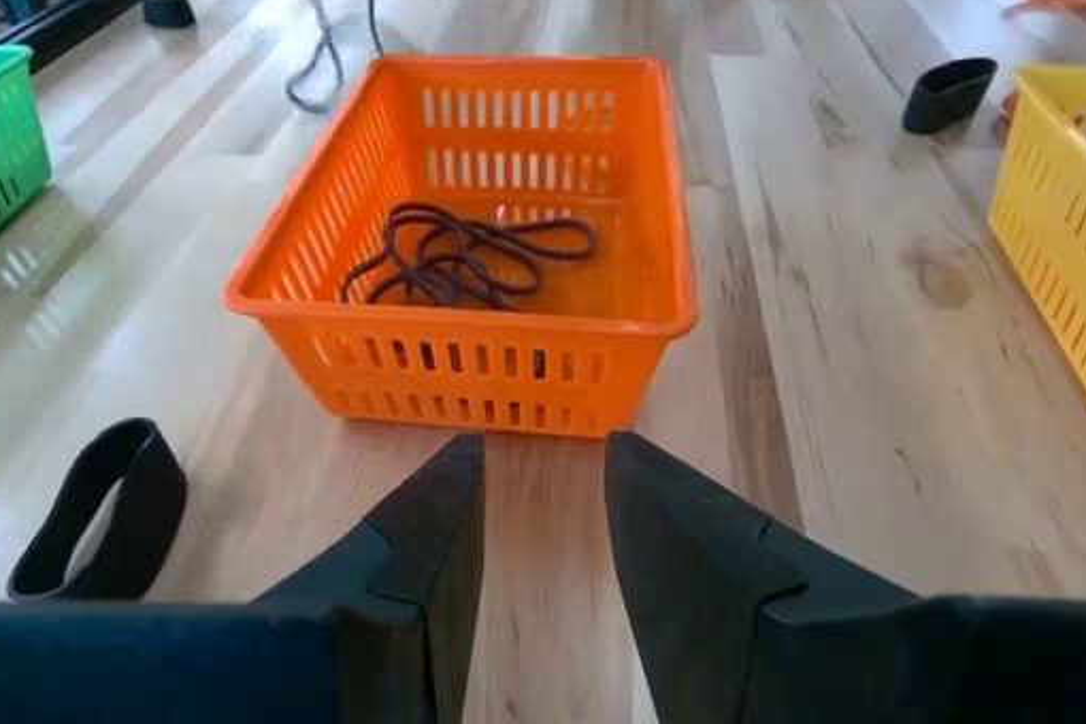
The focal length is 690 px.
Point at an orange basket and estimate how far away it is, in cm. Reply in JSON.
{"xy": [512, 139], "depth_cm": 27.7}
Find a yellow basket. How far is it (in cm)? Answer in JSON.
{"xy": [1078, 203], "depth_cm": 20.9}
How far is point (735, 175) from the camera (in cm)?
30.2
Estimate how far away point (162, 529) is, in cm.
18.1
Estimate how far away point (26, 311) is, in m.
0.256
